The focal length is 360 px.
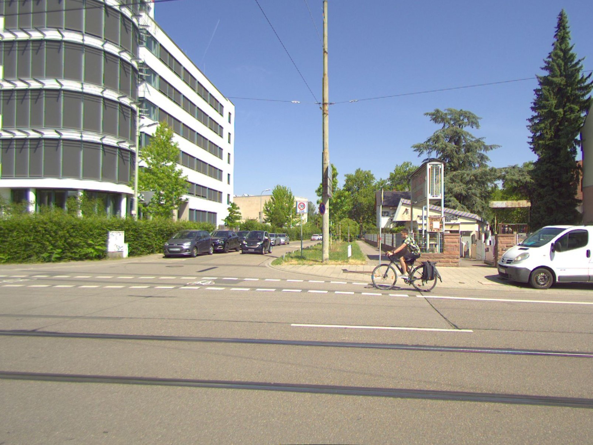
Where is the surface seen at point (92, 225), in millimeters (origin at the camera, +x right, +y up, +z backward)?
(-9713, -133, -18245)

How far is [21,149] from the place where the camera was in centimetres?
2498

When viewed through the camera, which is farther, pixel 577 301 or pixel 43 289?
pixel 43 289

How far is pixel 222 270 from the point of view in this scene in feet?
44.9

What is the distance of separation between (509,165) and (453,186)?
17.0 m

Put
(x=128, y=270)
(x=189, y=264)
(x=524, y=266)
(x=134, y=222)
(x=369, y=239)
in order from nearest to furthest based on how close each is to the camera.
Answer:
1. (x=524, y=266)
2. (x=128, y=270)
3. (x=189, y=264)
4. (x=134, y=222)
5. (x=369, y=239)

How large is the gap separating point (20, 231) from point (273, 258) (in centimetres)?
1087

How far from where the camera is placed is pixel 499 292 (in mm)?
9725

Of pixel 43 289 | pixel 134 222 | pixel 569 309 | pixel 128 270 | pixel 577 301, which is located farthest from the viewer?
pixel 134 222

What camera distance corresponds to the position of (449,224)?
1180 inches

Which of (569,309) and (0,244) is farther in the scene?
(0,244)

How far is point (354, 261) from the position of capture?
1627cm

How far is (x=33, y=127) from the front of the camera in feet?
80.9

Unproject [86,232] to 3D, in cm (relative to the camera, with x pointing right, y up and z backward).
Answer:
(-988, -45, -1802)

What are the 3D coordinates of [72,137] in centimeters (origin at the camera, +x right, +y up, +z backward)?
(-1455, 536, -2497)

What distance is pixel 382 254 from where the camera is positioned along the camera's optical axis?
22.4 meters

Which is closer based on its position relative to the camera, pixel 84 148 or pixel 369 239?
pixel 84 148

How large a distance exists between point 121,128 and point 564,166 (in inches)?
1367

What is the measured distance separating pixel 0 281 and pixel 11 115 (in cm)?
1911

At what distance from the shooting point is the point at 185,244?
65.4ft

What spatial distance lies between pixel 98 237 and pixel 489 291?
56.9 ft

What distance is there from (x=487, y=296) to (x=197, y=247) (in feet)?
52.1

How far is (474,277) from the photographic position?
1229cm
